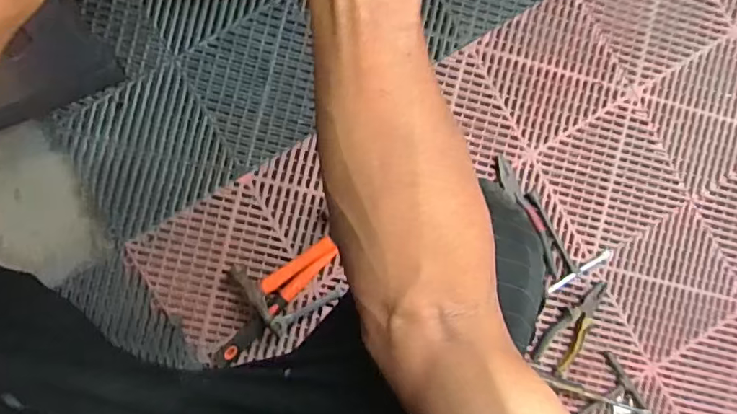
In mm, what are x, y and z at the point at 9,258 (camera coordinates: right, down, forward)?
(-532, 76, 820)

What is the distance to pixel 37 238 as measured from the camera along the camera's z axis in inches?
32.33

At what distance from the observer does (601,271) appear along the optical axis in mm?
895

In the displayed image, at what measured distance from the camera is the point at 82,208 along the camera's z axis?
81.9 cm

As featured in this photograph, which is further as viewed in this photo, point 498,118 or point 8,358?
point 498,118

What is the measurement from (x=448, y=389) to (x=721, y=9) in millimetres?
934

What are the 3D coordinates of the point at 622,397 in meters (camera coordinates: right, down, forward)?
(0.414, 0.310, 0.904)

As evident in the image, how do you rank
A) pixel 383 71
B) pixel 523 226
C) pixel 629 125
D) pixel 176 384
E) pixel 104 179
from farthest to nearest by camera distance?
pixel 629 125
pixel 104 179
pixel 176 384
pixel 523 226
pixel 383 71

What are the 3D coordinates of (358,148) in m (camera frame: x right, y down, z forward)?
(-0.005, -0.032, 0.297)

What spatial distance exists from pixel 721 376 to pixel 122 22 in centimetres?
111.2

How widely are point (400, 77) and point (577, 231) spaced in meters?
0.69

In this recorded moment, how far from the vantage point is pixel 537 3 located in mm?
879

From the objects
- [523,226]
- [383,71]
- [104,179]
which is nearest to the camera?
[383,71]

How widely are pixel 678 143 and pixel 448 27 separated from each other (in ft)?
1.40

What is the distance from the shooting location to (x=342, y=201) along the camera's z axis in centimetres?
31.1

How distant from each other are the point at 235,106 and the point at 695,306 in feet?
2.69

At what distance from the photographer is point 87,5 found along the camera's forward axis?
31.64 inches

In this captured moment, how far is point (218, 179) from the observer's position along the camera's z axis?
32.48 inches

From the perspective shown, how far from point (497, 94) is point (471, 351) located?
64.9cm

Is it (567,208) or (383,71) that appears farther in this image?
(567,208)

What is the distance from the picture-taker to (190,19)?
2.703 ft

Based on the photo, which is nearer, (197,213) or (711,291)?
(197,213)

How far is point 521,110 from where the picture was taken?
34.34 inches
